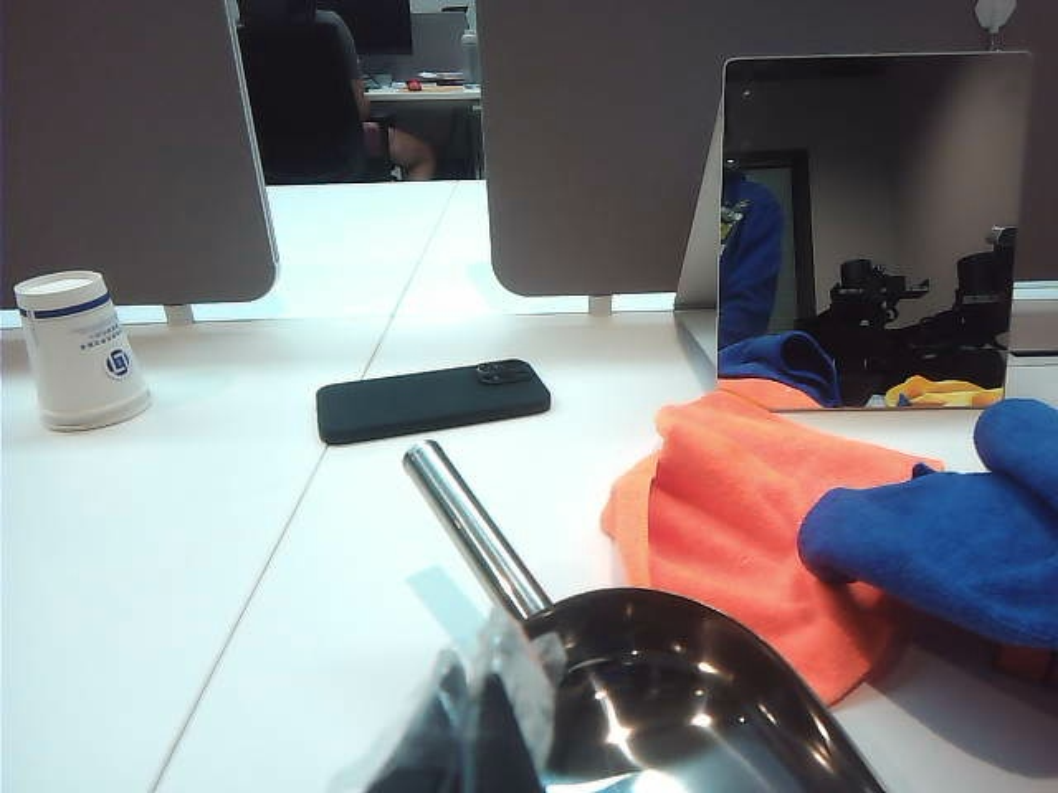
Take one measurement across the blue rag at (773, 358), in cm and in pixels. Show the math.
Real span ≈ 7.7 cm
Edge pixels: (729, 346), (836, 375)
Span in the image = √((836 - 729)² + (375 - 346)²) = 111 px
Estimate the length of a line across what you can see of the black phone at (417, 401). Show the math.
Real span ≈ 16.0 cm
Edge pixels: (318, 416), (542, 384)
Span in the image = √((542 - 318)² + (416 - 384)²) = 226 px
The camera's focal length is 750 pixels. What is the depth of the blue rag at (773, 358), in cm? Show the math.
Depth = focal length × real span / span in the image = 750 × 7.7 / 111 = 52.0 cm
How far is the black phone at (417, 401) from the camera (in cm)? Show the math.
Depth = focal length × real span / span in the image = 750 × 16.0 / 226 = 53.1 cm
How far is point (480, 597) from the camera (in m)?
0.359
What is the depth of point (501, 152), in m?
0.643
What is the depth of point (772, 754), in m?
0.237
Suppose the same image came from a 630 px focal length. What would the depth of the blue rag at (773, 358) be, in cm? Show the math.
Depth = focal length × real span / span in the image = 630 × 7.7 / 111 = 43.7 cm
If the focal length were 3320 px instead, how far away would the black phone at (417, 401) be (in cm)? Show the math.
Depth = focal length × real span / span in the image = 3320 × 16.0 / 226 = 235.0 cm
